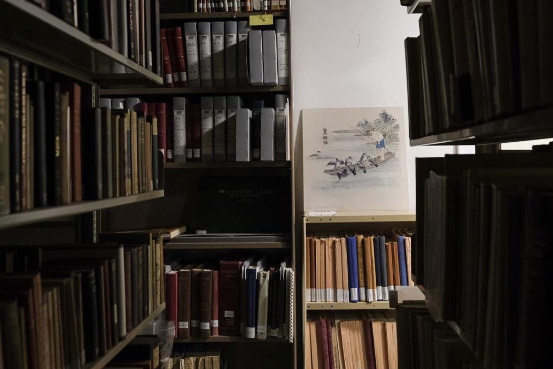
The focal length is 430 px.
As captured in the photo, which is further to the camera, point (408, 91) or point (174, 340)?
point (174, 340)

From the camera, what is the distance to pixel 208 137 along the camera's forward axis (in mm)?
2161

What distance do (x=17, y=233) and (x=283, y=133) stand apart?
1.49m

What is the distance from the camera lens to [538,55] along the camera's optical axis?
0.58 m

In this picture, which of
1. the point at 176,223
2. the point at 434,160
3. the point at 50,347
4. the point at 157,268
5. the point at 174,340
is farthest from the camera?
the point at 176,223

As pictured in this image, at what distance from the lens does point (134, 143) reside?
131 centimetres

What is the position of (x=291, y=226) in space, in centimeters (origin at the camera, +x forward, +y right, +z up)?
(220, 8, -21)

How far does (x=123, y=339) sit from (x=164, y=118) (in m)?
1.24

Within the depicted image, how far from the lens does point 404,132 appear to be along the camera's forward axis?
242 centimetres

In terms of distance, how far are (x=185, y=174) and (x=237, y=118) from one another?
586 millimetres

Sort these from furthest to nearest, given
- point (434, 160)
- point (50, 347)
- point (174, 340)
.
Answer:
point (174, 340)
point (434, 160)
point (50, 347)

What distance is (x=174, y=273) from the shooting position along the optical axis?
6.91 ft

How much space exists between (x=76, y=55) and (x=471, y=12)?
104 centimetres

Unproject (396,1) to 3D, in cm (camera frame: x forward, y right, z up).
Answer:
(247, 70, 107)

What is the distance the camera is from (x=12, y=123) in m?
0.79

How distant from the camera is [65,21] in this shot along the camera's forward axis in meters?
0.93

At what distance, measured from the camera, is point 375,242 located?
2.17 meters

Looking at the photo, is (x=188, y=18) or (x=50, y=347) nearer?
(x=50, y=347)

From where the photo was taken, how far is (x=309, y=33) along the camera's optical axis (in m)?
2.50

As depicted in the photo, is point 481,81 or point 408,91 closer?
point 481,81

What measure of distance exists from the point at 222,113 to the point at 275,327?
1.08 metres

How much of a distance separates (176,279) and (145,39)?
1176 millimetres

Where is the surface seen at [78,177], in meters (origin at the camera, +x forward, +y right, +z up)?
(1.03, -0.47, 0.02)
